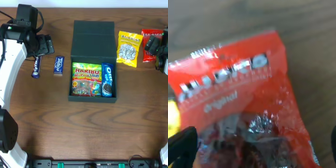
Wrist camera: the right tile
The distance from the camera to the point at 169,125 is 13.4 centimeters.
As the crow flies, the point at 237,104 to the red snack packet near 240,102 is 0.3 centimeters.
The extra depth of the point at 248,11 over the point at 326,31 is 3.0 centimeters.
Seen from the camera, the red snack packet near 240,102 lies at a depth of 11.3 centimeters.
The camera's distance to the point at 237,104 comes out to 11.3 centimeters.
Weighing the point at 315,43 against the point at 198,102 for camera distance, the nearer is the point at 198,102.
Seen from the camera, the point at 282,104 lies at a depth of 11.1 centimeters.
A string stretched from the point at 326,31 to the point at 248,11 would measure 9.6 centimeters.
